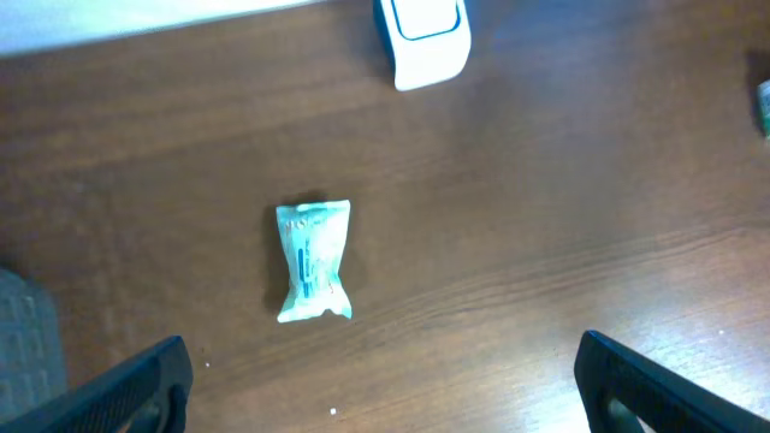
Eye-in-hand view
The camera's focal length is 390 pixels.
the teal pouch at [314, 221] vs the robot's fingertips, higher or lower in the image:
higher
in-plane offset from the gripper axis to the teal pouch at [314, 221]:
left by 7.4 centimeters, then down by 10.8 centimeters
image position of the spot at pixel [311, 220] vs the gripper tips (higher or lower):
higher
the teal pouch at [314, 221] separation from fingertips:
31.4 centimeters
